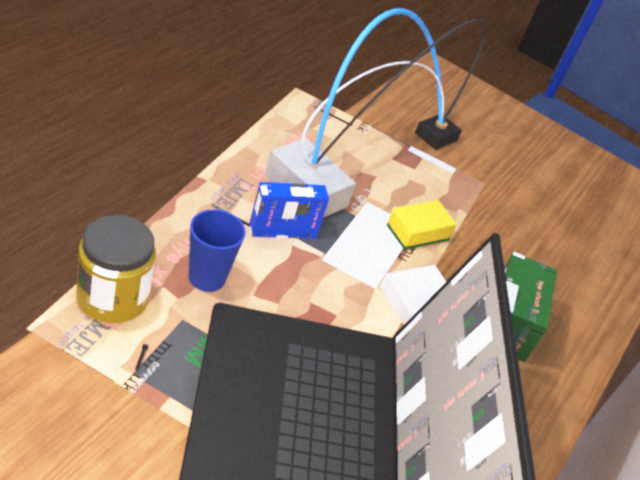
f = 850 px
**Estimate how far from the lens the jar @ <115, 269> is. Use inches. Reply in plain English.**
The z-distance from the camera to the jar @ <115, 269> is 37.6 inches.

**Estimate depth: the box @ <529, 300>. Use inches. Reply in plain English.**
Seen from the camera, the box @ <529, 300> lies at a depth of 44.2 inches.

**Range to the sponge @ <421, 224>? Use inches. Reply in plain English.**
From the lens, the sponge @ <421, 224> is about 48.8 inches away.

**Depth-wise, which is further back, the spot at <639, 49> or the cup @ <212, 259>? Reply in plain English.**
Of the spot at <639, 49> and the cup @ <212, 259>, the more remote from the camera is the spot at <639, 49>.

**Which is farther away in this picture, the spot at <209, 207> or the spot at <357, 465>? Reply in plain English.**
For the spot at <209, 207> versus the spot at <357, 465>, the deeper object is the spot at <209, 207>.

